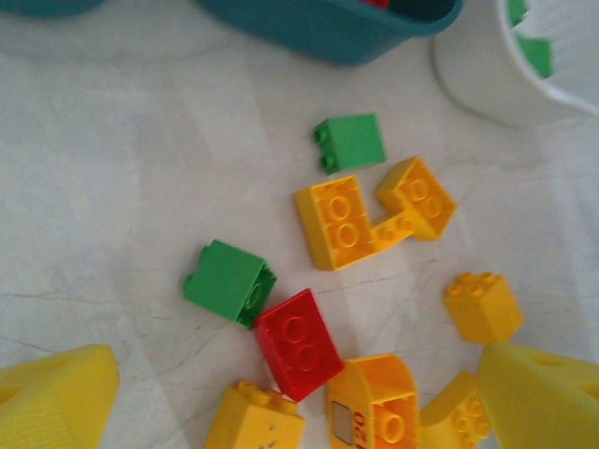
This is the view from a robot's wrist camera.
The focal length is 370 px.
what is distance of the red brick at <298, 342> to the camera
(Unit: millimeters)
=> 186 millimeters
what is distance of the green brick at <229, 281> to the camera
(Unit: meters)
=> 0.169 meters
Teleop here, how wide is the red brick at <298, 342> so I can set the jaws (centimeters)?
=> 3.5 centimeters
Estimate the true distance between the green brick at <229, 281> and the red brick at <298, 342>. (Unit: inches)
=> 1.9 inches
